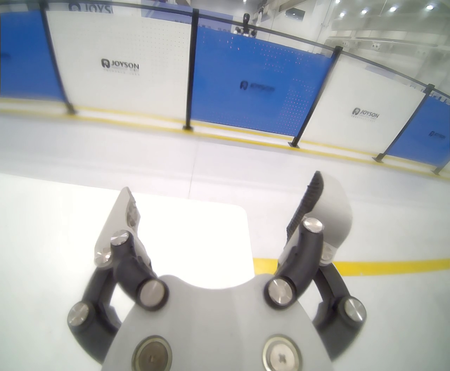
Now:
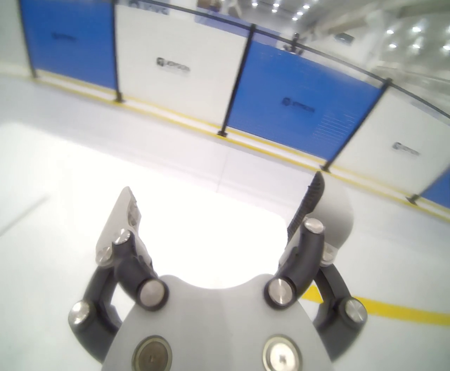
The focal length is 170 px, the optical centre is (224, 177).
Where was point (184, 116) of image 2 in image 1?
[145, 117]
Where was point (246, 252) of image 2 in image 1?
[206, 251]
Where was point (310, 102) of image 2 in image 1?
[268, 82]
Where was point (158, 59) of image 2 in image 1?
[102, 60]
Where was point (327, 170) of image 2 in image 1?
[296, 146]
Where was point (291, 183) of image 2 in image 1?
[264, 166]
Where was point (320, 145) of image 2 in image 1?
[286, 123]
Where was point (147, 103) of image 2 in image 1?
[102, 110]
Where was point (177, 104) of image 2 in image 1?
[134, 106]
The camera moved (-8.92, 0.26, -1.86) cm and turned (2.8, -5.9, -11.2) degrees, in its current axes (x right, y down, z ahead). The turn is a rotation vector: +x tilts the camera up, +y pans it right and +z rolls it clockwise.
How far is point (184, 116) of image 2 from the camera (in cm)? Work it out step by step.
Match in image 1: (145, 117)
Lens distortion: small
Corrected for the turn = (145, 117) rotated by (-2.8, 5.9, 11.2) degrees = (178, 116)
Shift in x = 178 - 184 = -6 px, too small to triangulate
Depth by eye ≈ 218.9 cm
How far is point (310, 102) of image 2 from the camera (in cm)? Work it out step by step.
Match in image 1: (268, 82)
Lens distortion: small
Corrected for the turn = (268, 82) rotated by (-2.8, 5.9, 11.2) degrees = (303, 101)
Shift in x = 303 - 310 = -7 px, too small to triangulate
Depth by eye ≈ 184.0 cm
